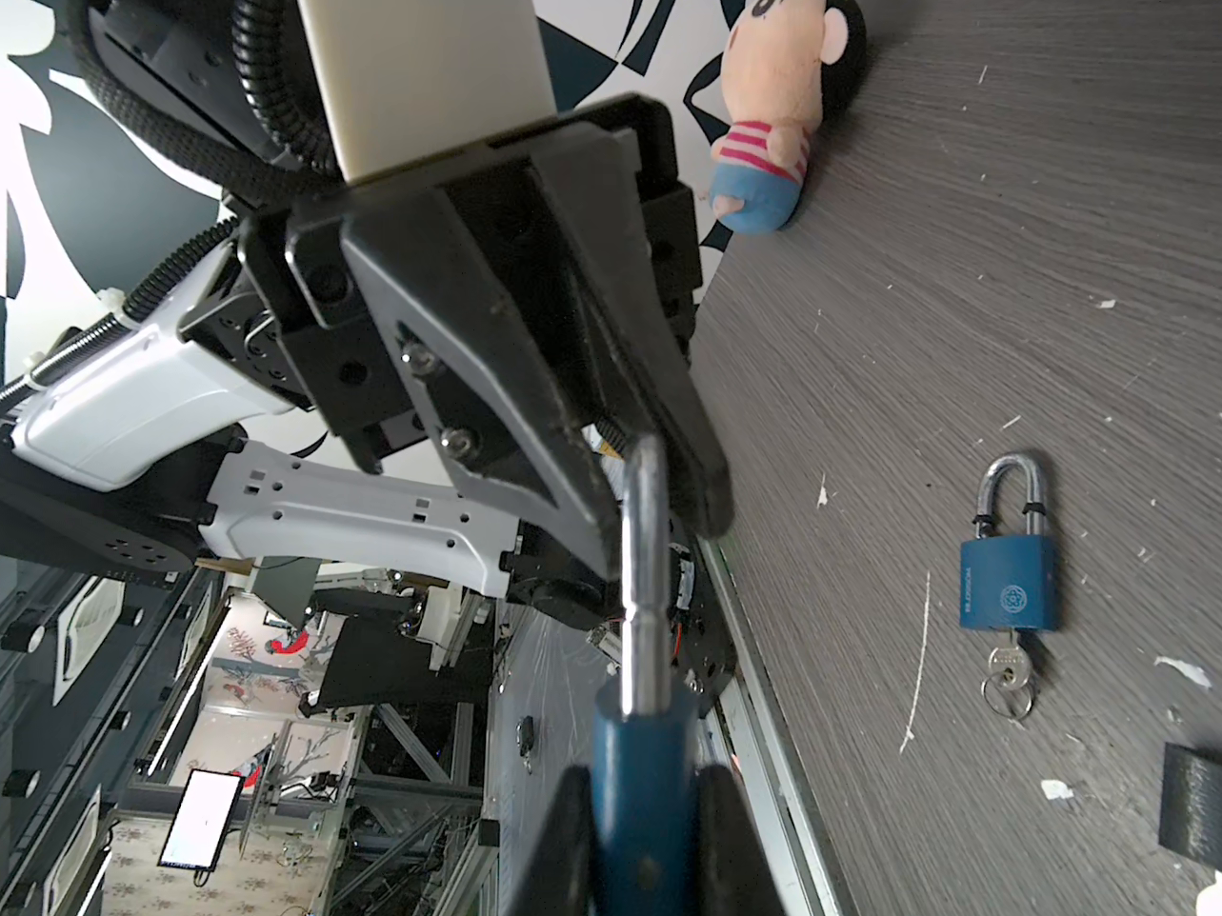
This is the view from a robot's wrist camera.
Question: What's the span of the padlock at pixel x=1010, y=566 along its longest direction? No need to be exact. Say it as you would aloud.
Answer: seven centimetres

